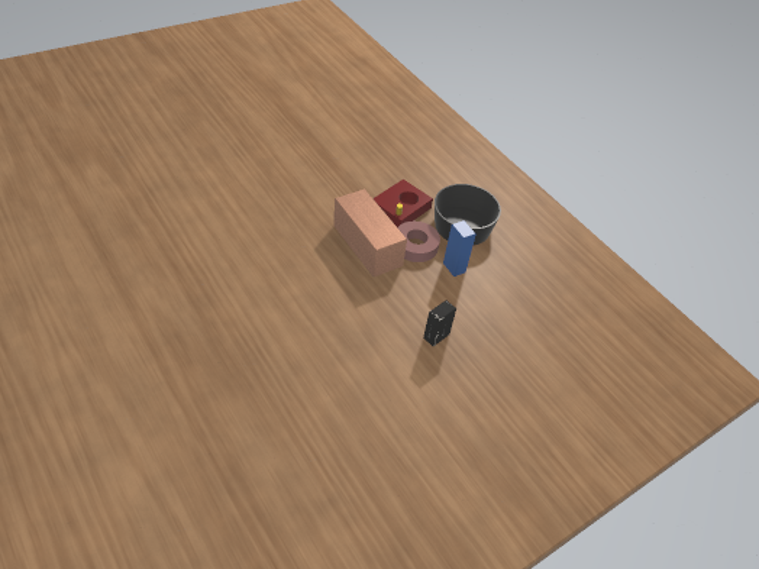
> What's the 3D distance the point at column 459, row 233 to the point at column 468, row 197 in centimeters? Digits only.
16.3
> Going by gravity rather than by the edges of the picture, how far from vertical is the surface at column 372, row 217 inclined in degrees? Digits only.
90
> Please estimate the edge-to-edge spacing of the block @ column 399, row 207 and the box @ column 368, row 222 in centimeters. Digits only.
2.1
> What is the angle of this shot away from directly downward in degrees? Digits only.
42
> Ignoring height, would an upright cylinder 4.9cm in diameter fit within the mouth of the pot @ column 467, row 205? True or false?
True.
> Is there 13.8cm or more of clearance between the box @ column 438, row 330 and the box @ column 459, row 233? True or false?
False.
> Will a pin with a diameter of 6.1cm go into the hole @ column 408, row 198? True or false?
False.
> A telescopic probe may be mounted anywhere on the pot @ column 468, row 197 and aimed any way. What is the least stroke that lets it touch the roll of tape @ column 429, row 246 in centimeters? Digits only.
1.0
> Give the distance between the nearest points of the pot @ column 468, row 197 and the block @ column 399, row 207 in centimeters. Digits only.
1.3
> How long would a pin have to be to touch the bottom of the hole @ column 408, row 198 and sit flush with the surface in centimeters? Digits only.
1.4
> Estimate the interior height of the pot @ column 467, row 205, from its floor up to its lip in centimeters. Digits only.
4.0
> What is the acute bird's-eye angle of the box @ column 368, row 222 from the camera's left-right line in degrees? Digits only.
59
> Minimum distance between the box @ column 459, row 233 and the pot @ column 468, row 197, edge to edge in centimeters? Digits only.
2.6
